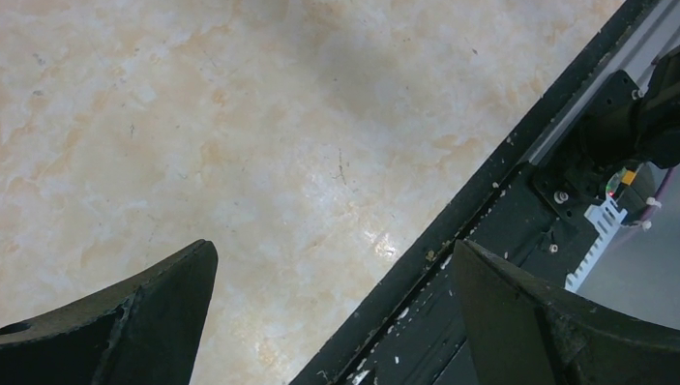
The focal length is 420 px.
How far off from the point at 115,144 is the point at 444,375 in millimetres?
334

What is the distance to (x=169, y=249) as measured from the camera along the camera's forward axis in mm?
317

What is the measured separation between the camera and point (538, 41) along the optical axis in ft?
1.52

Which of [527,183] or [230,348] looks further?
[527,183]

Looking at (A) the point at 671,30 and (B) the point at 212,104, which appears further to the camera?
(A) the point at 671,30

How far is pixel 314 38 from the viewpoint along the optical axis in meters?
0.38

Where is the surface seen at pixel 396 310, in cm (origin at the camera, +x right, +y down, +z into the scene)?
(4.9, 10.5, 36.9)

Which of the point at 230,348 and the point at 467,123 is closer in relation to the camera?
the point at 230,348

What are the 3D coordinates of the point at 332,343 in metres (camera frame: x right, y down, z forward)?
(-0.007, 0.127, 0.347)

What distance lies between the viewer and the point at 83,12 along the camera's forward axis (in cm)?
32.1

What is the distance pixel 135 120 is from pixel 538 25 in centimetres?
42.5

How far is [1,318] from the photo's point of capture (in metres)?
0.28

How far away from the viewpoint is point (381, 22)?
0.40 m

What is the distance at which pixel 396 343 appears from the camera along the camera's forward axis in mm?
362

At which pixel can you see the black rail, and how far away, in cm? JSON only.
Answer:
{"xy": [423, 330], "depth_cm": 37.1}

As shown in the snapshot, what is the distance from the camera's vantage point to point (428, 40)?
41.8 centimetres

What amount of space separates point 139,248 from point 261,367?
132 mm

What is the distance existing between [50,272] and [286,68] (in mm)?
242
